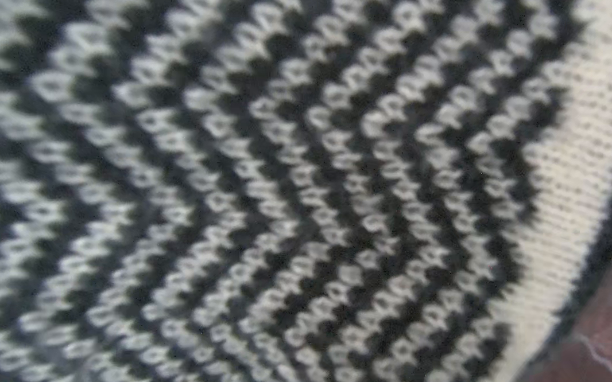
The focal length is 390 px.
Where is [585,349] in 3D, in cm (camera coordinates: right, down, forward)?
(6.2, 3.3, 7.4)

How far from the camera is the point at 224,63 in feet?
0.218

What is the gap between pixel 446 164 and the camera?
0.067m

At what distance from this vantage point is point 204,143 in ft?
0.233

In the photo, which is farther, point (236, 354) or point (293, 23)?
point (236, 354)

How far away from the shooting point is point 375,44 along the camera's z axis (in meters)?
0.063

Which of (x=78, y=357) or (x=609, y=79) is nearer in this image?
(x=609, y=79)

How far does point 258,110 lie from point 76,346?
59 millimetres

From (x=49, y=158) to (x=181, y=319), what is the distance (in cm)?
3.5

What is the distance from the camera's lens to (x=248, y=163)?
0.072 metres

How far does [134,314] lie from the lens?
0.084m

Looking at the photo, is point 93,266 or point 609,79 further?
point 93,266

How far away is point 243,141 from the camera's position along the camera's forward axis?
0.232ft

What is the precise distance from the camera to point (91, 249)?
0.079m

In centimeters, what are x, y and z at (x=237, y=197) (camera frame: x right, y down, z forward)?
(-1.2, 0.1, 7.4)

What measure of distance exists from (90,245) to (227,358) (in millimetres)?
33

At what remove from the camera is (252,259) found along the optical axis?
78 mm

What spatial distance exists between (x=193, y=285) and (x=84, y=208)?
2.2cm

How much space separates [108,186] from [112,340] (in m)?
0.031

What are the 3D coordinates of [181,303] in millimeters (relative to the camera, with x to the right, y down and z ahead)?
(-24, 21, 83)

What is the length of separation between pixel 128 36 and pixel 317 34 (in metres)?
0.028
